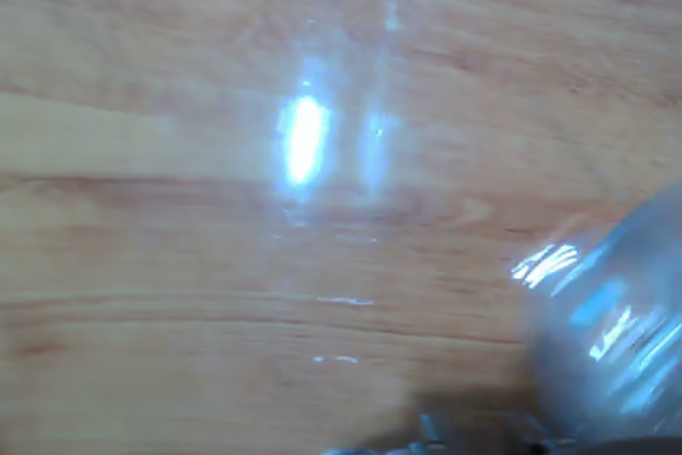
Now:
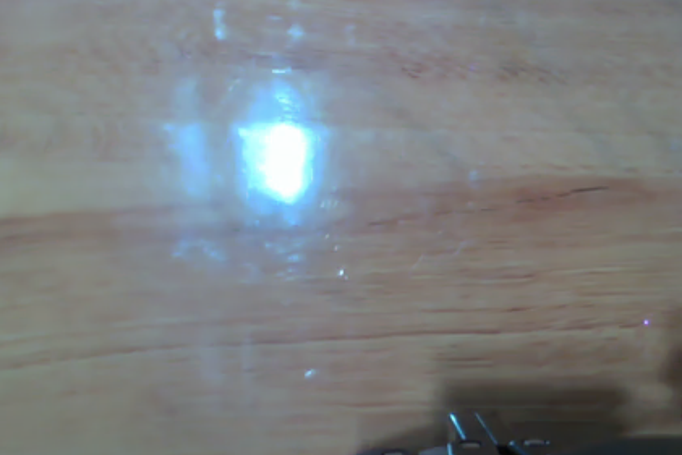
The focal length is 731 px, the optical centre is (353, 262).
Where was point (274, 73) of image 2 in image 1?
[436, 70]
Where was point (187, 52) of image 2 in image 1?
[354, 39]
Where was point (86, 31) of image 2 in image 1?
[260, 6]
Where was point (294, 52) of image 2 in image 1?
[460, 53]
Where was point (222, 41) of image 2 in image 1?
[391, 33]
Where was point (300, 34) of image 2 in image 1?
[466, 35]
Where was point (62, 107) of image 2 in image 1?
[226, 76]
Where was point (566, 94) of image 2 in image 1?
out of view
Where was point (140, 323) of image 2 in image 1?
[271, 295]
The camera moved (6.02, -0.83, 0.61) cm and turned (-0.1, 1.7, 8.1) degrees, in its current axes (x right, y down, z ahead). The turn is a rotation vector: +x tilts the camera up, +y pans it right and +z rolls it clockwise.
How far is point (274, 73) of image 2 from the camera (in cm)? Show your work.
Match in image 1: (436, 70)
Lens distortion: small
Corrected for the turn = (436, 70) rotated by (0.1, -1.7, -8.1) degrees = (386, 61)
Shift in x = 386 - 274 = 112 px
Pixels from centre = 386 - 353 = 33 px
Depth = (focal length * move right - pixels from centre * move ahead) / shift = (731 * 6.02 - 33 * 0.61) / 112 = (4400.62 - 20.13) / 112 = 4380.49 / 112 = 39.1 cm
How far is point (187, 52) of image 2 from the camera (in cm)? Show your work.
Match in image 1: (354, 39)
Lens distortion: small
Corrected for the turn = (354, 39) rotated by (0.1, -1.7, -8.1) degrees = (301, 41)
Shift in x = 301 - 187 = 114 px
Pixels from centre = 301 - 353 = -52 px
Depth = (focal length * move right - pixels from centre * move ahead) / shift = (731 * 6.02 - (-52) * 0.61) / 114 = (4400.62 - (-31.72)) / 114 = 4432.34 / 114 = 38.9 cm
